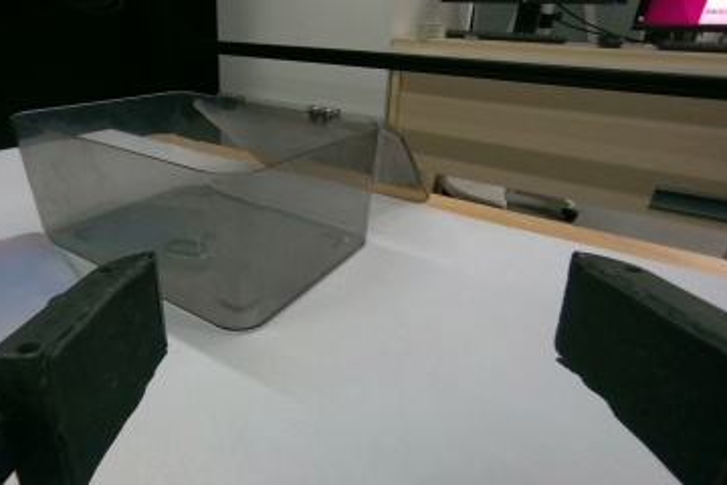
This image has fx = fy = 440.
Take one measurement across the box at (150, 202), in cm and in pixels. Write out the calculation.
Physical size ≈ 25.4 cm
Endpoints: (31, 189), (366, 228)
Apparent size = sqrt((366 - 31)^2 + (228 - 189)^2) = 337 px
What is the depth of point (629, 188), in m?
1.20
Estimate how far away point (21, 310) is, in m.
0.27
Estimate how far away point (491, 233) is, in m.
0.39
